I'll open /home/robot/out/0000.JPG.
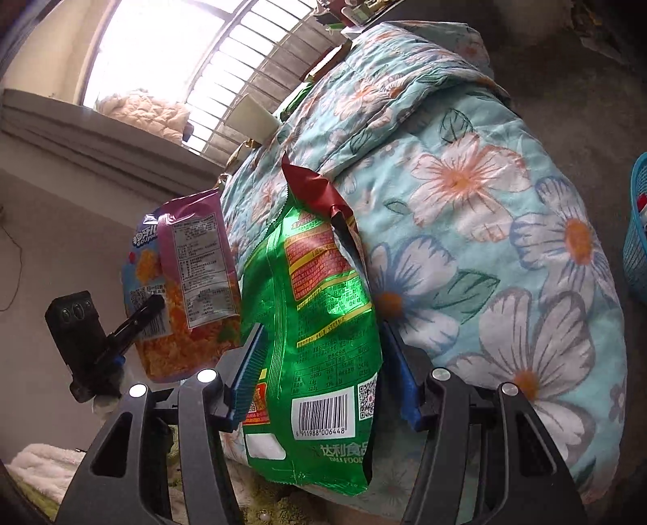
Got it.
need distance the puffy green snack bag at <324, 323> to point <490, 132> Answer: About 0.154 m.
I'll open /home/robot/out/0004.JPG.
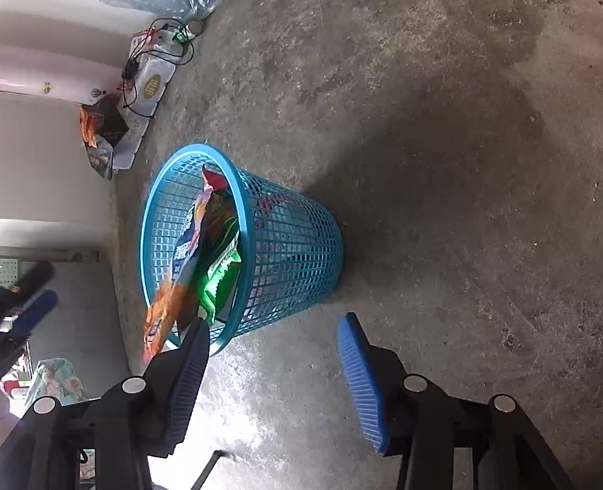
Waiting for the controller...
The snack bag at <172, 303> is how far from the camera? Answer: About 0.281 m.
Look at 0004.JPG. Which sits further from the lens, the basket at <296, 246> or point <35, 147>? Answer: Point <35, 147>.
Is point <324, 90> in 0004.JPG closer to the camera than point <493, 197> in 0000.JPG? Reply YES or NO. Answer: NO.
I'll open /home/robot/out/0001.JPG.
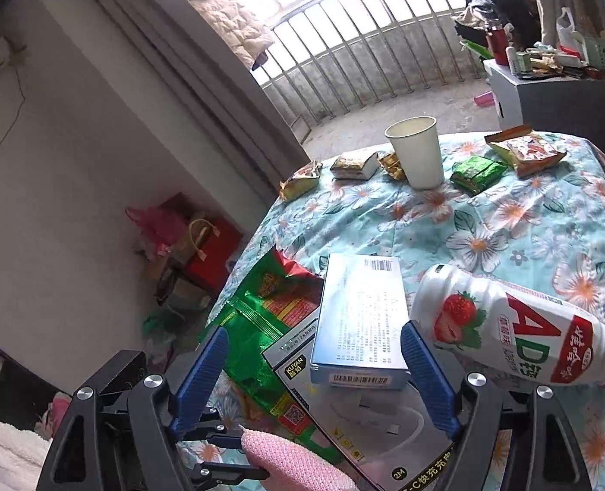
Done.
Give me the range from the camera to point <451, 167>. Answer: About 0.325 m.
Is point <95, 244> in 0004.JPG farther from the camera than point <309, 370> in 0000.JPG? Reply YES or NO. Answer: YES.
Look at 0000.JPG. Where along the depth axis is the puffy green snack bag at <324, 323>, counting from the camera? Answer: About 0.132 m.
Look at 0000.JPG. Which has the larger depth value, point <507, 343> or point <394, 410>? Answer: Point <394, 410>.
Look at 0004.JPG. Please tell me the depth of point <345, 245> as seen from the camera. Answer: About 0.447 m.
